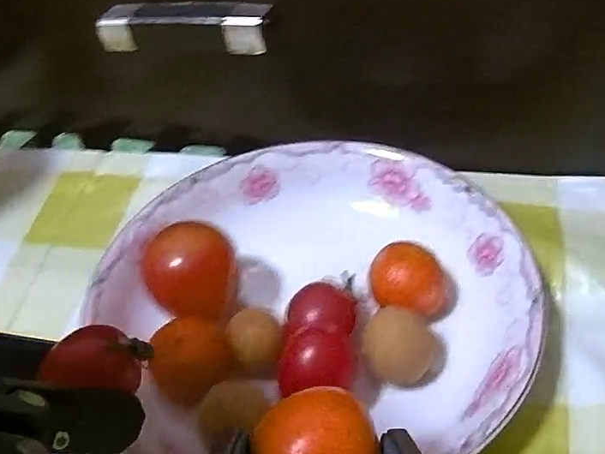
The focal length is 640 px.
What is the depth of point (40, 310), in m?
0.29
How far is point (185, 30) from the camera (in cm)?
28.7
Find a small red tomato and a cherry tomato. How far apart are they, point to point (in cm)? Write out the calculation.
Small red tomato: at (98, 355), depth ≈ 18.0 cm
Cherry tomato: at (188, 262), depth ≈ 24.6 cm
Gap in the image plane ≈ 3.4 cm
Depth gap = 24.6 − 18.0 = 6.6 cm
Distance = √(gap in the image plane² + depth gap²) = √(3.4² + 6.6²) = 7.4 cm
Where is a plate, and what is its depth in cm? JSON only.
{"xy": [302, 212], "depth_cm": 30.2}
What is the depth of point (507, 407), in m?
0.20
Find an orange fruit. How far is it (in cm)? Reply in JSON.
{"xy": [312, 451], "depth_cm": 13.2}
